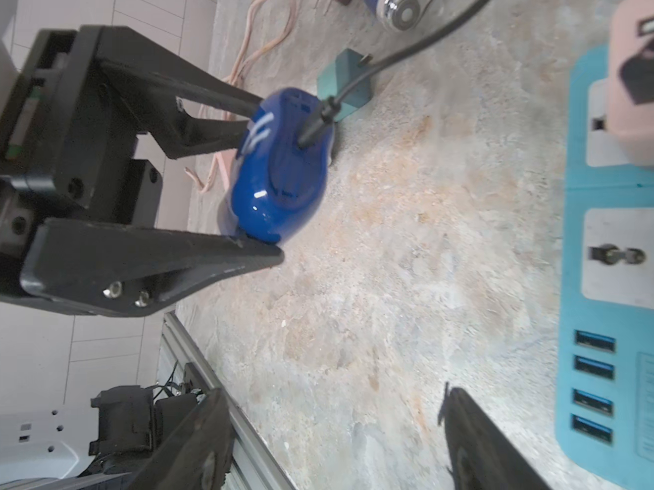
Vertically, in the tool's frame, how far is it from the tool tip's line to the blue power strip @ (648, 417)? (in millimetres) Leave out the unit. Positive means down.
+26
What advance is still needed to bring the fingertips level with the blue power strip @ (648, 417)? (in millimetres) Leave out the unit.
13
How far must the arm move sideways so the gripper is aligned with the blue power strip @ (648, 417)? (in millimetres) Leave out the unit. Use signs: + is right.
+111
